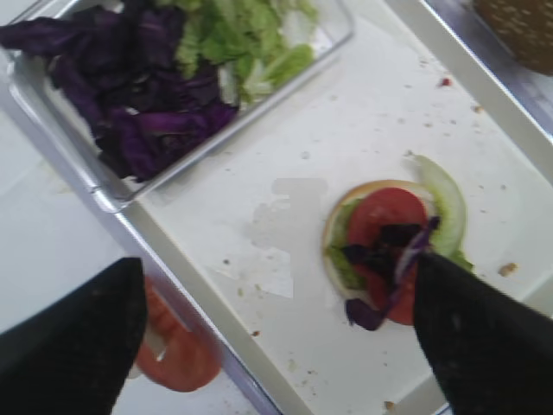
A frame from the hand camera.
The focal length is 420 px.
Ignoring sideways offset, the tomato slice located at <390, 205> is ahead of the fingertips along the approach axis by 14.7 centimetres.
The side-to-side move that centers the gripper on the tomato slice located at <390, 205> is 7.4 centimetres to the right.
